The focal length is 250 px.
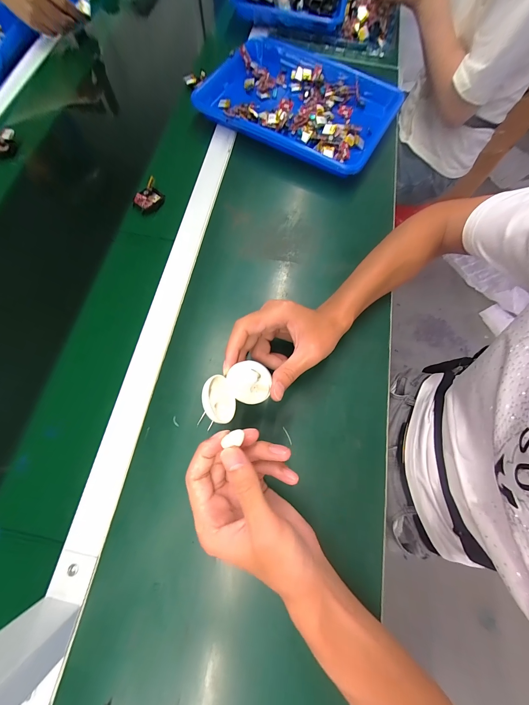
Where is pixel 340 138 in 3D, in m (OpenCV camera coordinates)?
(0.134, -0.380, 0.451)

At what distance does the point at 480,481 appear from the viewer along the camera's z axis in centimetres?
31.6

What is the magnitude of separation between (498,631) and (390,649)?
104.1 cm

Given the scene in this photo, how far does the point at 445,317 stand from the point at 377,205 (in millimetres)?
1039

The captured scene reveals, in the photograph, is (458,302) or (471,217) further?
(458,302)

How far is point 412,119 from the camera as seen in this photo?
67.7 centimetres

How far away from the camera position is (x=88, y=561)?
0.267 metres

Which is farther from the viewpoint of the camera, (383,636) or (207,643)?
(207,643)

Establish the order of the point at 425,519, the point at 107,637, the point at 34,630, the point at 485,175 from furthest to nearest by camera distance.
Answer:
1. the point at 485,175
2. the point at 425,519
3. the point at 107,637
4. the point at 34,630

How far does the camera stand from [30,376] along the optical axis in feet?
3.096

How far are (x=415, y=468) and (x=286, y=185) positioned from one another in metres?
0.528

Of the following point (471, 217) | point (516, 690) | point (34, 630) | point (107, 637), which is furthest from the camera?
point (516, 690)

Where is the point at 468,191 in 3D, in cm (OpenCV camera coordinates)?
(95.9, -76.0, 119.9)

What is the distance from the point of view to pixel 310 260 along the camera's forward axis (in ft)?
1.303

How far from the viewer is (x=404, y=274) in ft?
1.129

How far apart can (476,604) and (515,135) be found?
1.736 m

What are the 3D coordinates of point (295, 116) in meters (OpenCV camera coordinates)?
(0.057, -0.430, 0.464)

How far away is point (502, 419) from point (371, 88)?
60.2cm

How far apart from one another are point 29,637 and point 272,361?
0.319 m

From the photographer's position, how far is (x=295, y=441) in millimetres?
324

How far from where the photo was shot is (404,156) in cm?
67.5

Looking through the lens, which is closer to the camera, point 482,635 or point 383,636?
point 383,636

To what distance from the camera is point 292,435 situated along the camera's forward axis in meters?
0.325
